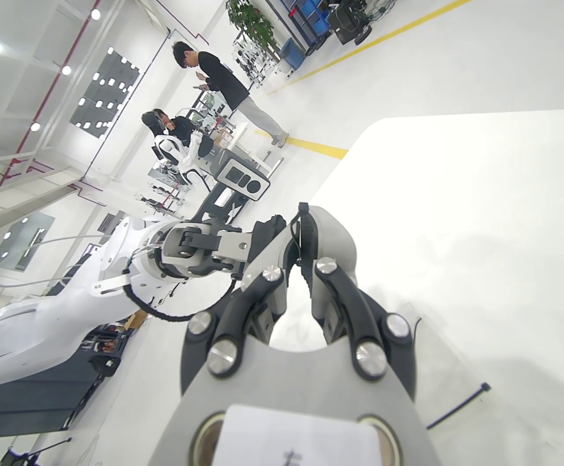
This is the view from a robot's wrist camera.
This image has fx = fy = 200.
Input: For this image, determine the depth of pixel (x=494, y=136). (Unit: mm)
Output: Roughly 280mm.
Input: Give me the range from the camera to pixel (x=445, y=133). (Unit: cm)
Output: Roughly 33.8cm.
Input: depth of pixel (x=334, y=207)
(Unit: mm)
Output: Roughly 444mm.
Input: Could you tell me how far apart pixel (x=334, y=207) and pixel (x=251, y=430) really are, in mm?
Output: Roughly 417mm.
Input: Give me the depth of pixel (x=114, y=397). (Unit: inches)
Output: Roughly 116.1in.
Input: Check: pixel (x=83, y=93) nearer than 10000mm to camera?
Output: Yes.
